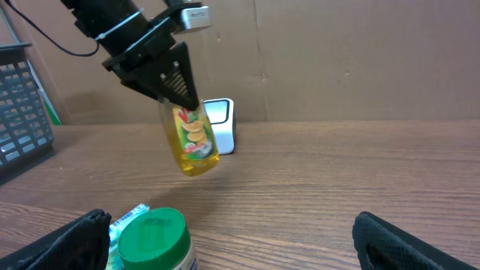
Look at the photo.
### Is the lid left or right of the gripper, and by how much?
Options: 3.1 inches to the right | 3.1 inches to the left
3.1 inches to the left

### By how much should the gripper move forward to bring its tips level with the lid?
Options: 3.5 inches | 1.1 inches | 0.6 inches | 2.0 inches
3.5 inches

